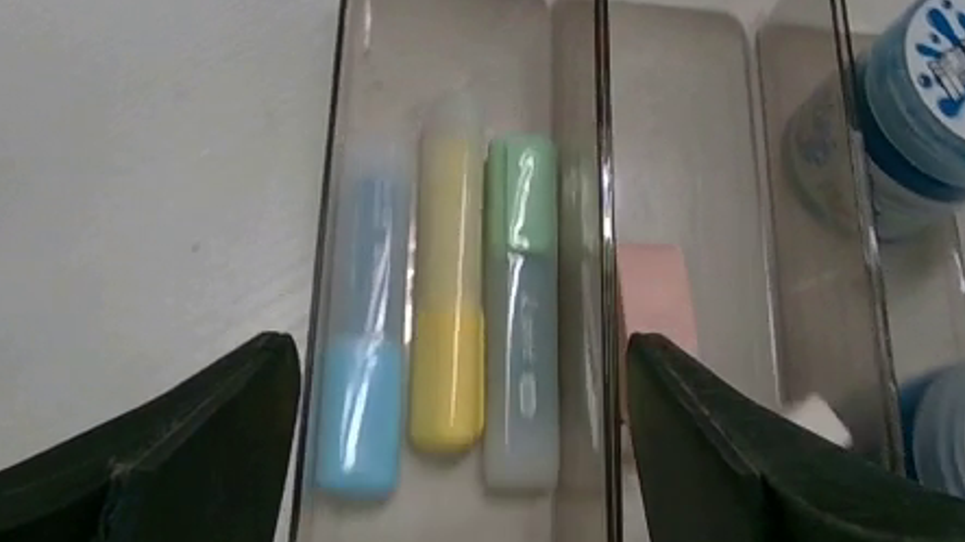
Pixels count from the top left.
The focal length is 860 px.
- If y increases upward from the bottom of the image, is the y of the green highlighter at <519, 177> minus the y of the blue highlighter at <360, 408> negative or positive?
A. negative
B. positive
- B
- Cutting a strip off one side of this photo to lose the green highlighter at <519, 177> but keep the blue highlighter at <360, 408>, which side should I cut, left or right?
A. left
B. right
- B
